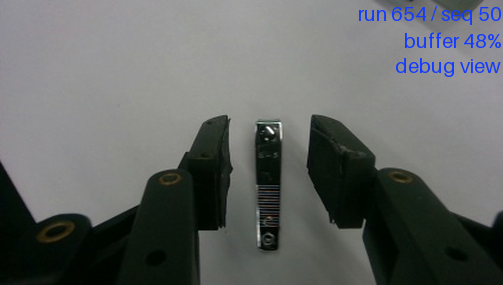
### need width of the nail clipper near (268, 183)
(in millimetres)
The nail clipper near (268, 183) measures 11 mm across.

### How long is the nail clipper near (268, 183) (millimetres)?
In real life, the nail clipper near (268, 183) is about 57 mm long.

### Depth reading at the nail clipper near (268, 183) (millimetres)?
In camera coordinates, the nail clipper near (268, 183) has a depth of 115 mm.

